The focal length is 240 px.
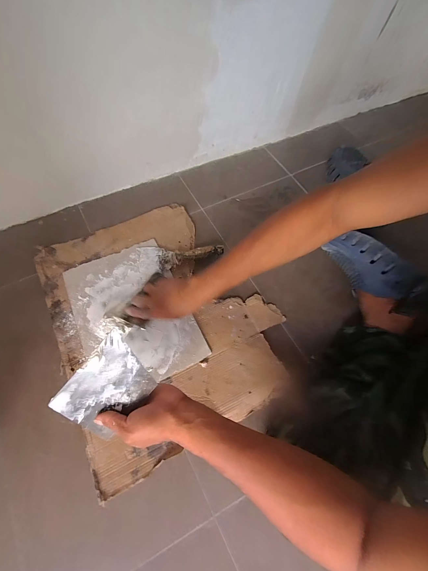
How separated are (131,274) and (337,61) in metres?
0.88

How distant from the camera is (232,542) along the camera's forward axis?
35.5 centimetres

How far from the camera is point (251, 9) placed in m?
0.55

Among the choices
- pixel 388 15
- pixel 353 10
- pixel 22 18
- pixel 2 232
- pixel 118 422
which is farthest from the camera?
pixel 388 15

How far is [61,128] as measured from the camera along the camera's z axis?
0.56 meters

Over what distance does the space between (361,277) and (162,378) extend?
18.41 inches

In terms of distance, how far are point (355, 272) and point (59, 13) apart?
71.1cm

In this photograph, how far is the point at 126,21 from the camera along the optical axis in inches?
17.11

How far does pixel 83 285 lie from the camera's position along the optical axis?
52.2 cm

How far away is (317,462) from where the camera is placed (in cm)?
29.7

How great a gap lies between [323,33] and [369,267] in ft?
2.08

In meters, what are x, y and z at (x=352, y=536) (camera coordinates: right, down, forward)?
(0.137, 0.259, 0.238)

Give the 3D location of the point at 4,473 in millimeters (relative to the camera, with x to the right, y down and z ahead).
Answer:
(-382, 345, 355)

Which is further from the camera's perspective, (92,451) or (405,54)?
(405,54)

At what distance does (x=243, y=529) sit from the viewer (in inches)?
14.32

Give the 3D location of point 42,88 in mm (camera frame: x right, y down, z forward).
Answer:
(-370, -405, 499)

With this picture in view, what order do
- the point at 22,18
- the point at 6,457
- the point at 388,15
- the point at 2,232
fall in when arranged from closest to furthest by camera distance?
the point at 6,457, the point at 22,18, the point at 2,232, the point at 388,15

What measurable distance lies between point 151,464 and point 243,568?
21.1cm

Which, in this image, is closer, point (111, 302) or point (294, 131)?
point (111, 302)

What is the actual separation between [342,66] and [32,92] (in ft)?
2.89

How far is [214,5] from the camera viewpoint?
48.8 centimetres

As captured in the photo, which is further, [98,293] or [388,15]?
[388,15]

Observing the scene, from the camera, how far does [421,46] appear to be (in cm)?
101.4
